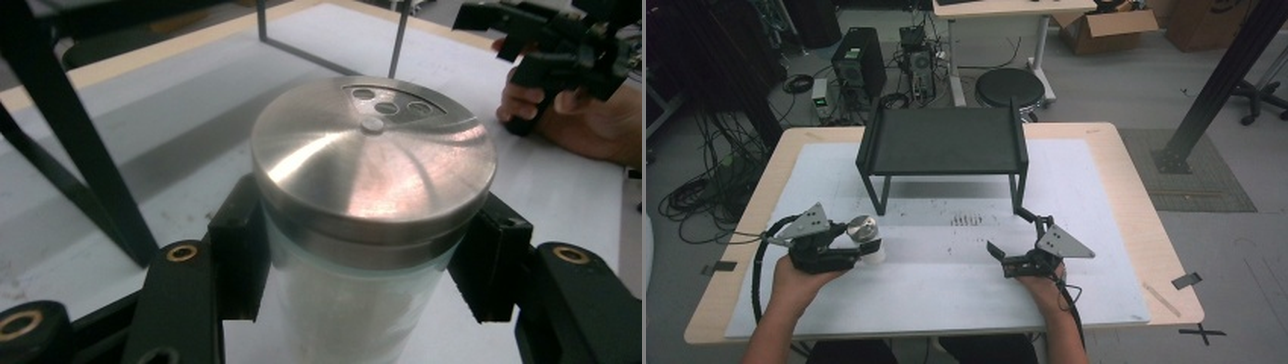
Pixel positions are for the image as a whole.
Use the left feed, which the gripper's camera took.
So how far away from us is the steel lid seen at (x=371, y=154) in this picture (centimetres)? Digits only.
5.7
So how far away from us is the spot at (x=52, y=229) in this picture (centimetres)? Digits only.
22.4
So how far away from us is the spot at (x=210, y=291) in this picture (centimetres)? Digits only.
5.8
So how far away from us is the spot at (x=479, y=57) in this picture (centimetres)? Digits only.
48.8
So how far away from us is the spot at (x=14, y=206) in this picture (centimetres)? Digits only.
23.5
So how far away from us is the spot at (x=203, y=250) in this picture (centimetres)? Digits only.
7.0
